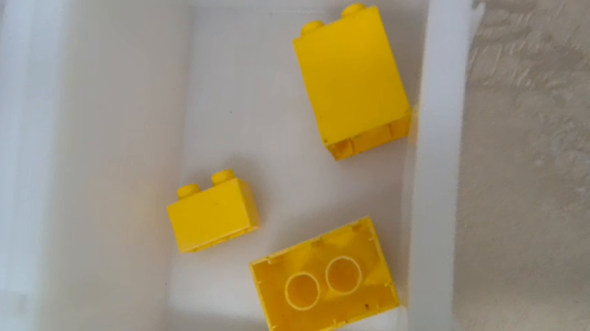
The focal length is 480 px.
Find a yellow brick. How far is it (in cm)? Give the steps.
Pixel: (355, 89)
Endpoints: (308, 95), (396, 65)
Span in the image = sqrt((396 - 308)^2 + (95 - 65)^2) = 93 px
Physical span ≈ 3.2 cm
Depth = focal length * physical span / span in the image = 480 * 3.2 / 93 = 16.5 cm
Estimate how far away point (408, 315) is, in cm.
11.5
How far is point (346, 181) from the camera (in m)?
0.20
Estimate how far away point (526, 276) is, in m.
0.18
